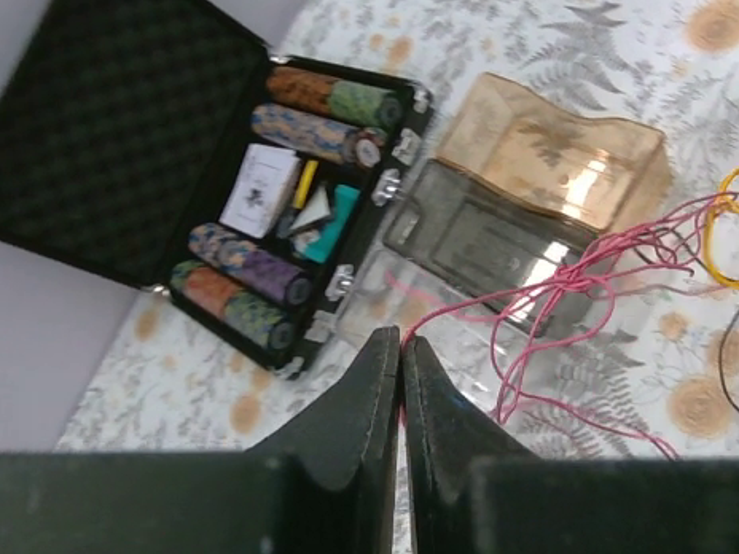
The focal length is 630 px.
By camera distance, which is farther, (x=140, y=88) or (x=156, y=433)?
(x=156, y=433)

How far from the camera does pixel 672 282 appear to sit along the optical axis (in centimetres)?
43.0

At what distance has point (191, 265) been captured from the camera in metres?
0.666

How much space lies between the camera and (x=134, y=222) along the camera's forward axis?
2.180ft

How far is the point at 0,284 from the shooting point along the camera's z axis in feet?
2.193

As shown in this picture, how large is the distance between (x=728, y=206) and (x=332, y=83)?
14.82 inches

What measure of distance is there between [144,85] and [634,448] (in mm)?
555

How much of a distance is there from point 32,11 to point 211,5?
0.162 m

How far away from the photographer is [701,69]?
458mm

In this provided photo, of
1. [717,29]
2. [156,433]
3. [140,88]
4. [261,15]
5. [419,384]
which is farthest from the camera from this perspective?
[261,15]

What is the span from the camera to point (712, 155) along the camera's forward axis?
437 mm

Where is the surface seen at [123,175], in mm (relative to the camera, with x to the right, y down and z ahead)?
(-249, -103, 647)

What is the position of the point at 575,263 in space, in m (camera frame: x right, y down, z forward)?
(0.159, -0.010, 0.474)

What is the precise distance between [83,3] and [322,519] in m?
0.653

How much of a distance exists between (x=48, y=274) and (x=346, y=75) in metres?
0.388

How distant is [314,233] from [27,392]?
0.405 m

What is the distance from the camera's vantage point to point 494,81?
492 millimetres

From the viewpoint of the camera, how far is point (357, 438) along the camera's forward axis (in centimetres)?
8.2

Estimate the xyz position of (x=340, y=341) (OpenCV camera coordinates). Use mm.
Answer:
(-26, 59, 581)

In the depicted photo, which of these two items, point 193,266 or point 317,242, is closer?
point 317,242

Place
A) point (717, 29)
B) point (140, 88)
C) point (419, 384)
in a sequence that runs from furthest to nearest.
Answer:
point (140, 88)
point (717, 29)
point (419, 384)

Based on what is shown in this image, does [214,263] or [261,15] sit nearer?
[214,263]

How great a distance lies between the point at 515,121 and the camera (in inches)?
21.19
